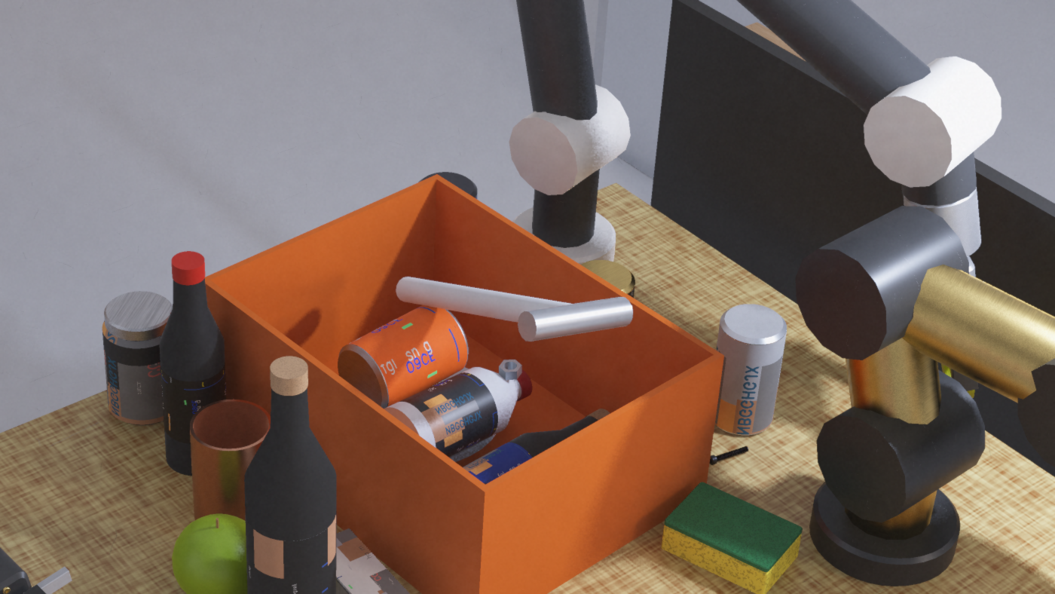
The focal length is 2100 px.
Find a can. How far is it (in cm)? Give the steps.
Position in the image: (405, 356)
Edge pixels: (386, 324), (421, 390)
Span in pixels = √((421 − 386)² + (390 − 324)²) = 75 px
Actual span ≈ 7.1 cm
Depth = focal length × actual span / span in pixels = 2100 × 7.1 / 75 = 198.8 cm
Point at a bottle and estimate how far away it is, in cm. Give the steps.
Position in the image: (290, 496)
Edge pixels: (245, 476), (335, 474)
Span in pixels = √((335 − 245)² + (476 − 474)²) = 90 px
Actual span ≈ 7.4 cm
Depth = focal length × actual span / span in pixels = 2100 × 7.4 / 90 = 172.7 cm
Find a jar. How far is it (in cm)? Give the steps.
Position in the image: (135, 356)
Edge pixels: (128, 423), (139, 291)
Span in pixels = √((139 − 128)² + (423 − 291)²) = 132 px
Actual span ≈ 13.2 cm
Depth = focal length × actual span / span in pixels = 2100 × 13.2 / 132 = 210.0 cm
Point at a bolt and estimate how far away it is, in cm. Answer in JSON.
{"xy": [727, 454], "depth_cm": 207.7}
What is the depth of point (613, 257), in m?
2.338
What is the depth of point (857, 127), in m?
2.246
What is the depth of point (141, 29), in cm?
404.7
